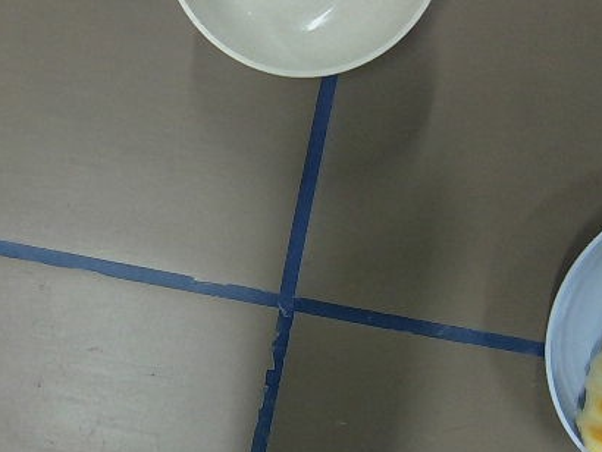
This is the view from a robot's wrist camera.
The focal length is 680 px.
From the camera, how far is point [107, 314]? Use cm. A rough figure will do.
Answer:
44 centimeters
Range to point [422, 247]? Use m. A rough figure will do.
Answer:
0.45 meters
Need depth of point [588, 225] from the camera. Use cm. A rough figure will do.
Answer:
46 centimeters
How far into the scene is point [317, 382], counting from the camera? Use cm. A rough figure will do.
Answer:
45 centimeters
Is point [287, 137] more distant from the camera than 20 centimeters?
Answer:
yes
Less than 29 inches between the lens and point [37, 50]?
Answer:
yes
